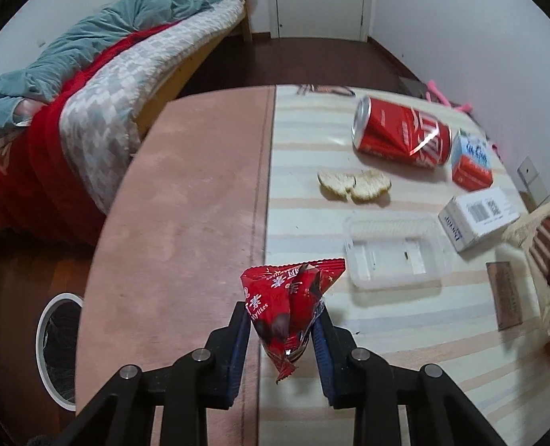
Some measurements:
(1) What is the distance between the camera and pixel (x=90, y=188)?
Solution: 47.4 cm
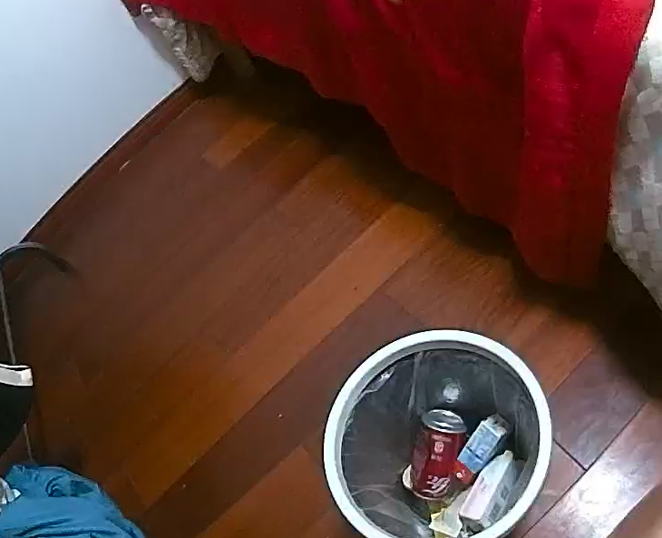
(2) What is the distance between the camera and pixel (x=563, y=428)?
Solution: 76.9 cm
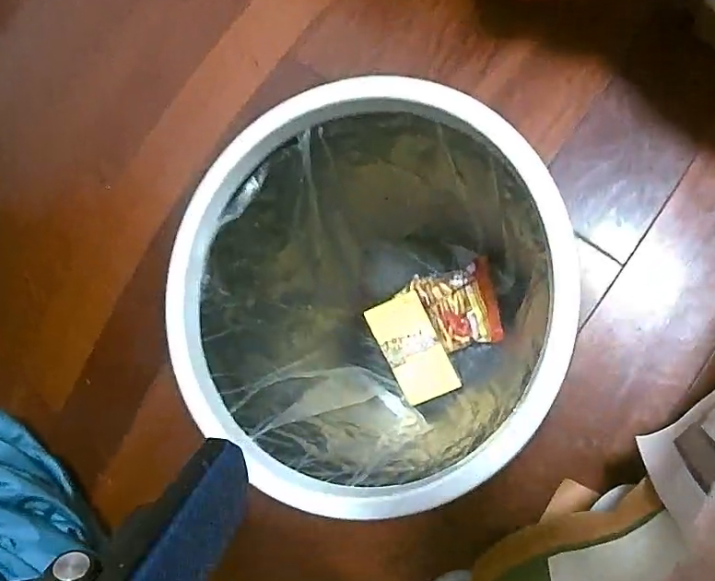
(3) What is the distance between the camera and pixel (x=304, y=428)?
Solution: 38.1 cm
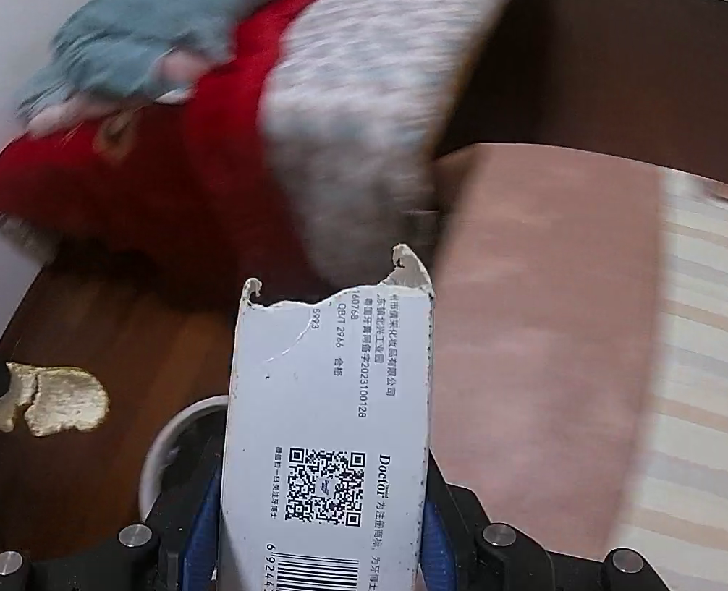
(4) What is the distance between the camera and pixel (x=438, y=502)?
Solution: 8.6 cm
